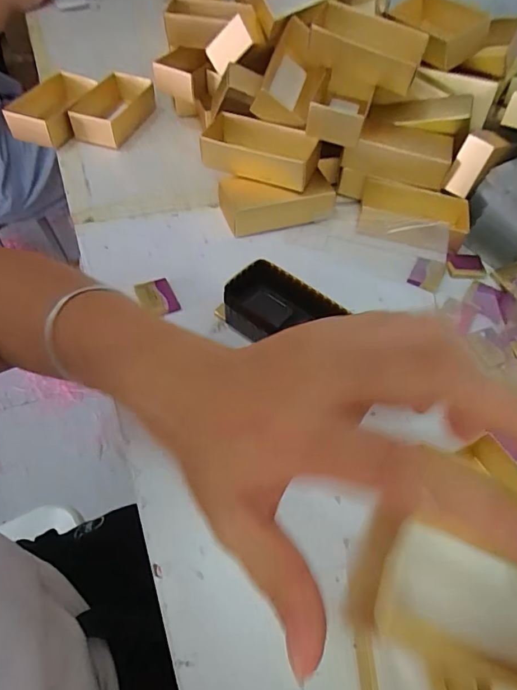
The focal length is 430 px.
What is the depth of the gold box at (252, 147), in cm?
46.3
